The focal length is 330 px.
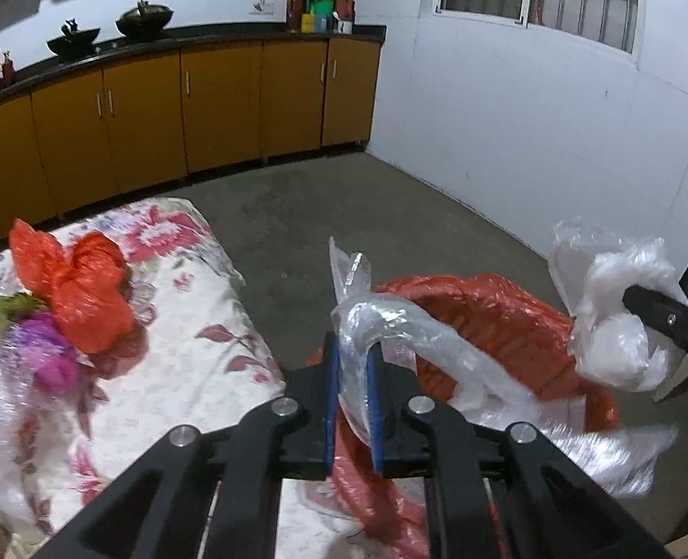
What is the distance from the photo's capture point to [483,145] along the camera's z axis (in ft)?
4.498

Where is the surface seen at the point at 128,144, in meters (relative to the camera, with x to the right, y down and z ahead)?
(-1.022, -0.616, 1.223)

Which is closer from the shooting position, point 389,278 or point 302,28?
point 389,278

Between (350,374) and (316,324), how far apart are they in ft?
2.790

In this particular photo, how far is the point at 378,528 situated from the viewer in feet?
0.518

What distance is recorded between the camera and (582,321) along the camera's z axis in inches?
5.04

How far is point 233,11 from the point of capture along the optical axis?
147.2 cm

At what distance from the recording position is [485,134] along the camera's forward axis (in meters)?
1.341

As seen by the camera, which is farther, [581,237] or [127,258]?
[127,258]

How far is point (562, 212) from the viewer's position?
115.0cm

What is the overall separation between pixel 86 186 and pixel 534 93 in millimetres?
2073

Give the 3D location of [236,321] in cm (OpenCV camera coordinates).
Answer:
(-9.6, 3.8, 28.5)

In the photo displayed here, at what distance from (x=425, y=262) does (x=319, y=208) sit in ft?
1.793

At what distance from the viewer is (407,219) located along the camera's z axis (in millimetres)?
1453

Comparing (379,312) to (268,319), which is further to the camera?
(268,319)

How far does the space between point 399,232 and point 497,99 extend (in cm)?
77.0

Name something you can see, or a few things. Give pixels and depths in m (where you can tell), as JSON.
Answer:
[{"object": "table", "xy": [202, 368], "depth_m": 0.235}, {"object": "purple scrap", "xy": [51, 347]}, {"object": "red bin liner", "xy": [505, 325], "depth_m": 0.334}, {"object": "red plastic bag", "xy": [78, 293], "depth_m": 0.198}, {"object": "crumpled white plastic bag", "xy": [613, 325], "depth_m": 0.118}]

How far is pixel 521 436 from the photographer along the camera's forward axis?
2.52 inches
